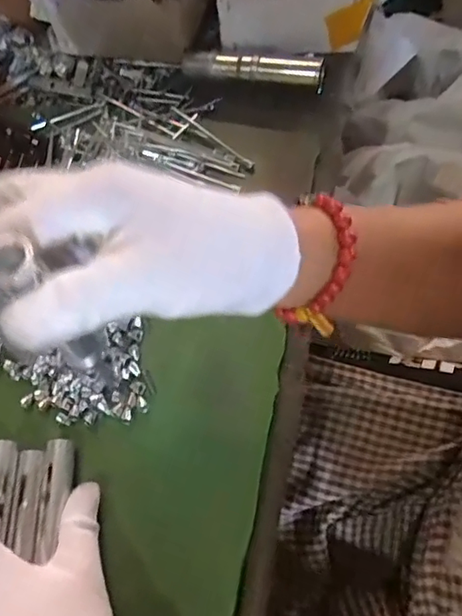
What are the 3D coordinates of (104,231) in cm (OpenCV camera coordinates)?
(-4.8, -2.9, 19.8)

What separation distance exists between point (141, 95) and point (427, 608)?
46.5 centimetres

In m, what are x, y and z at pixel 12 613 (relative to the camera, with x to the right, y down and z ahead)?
(-0.107, 0.149, 0.254)

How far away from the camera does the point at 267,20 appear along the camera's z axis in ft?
1.44

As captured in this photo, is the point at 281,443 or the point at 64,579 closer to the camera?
the point at 64,579

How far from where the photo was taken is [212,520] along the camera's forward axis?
0.32m

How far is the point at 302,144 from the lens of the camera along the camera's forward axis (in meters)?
0.42

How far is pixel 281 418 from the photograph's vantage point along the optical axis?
0.35 m

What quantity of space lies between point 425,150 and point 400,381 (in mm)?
449

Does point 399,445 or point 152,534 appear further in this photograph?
point 399,445

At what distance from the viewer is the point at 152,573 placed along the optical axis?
0.30 metres

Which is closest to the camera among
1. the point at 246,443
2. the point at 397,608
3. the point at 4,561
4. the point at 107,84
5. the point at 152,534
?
the point at 4,561

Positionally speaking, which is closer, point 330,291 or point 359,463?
point 330,291

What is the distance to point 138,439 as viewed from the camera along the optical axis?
0.34 meters

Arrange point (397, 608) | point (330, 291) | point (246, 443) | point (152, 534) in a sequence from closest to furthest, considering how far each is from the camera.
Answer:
1. point (330, 291)
2. point (152, 534)
3. point (246, 443)
4. point (397, 608)

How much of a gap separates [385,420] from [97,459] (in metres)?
0.25

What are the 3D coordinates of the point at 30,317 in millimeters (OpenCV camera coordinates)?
(-65, 3, 168)

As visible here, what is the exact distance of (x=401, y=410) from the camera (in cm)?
45.9

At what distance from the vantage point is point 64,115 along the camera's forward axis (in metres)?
0.46

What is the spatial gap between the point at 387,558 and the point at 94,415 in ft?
0.94

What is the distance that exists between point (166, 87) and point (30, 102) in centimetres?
12.8

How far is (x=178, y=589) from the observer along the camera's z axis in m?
0.29

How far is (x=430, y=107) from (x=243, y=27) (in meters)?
0.46
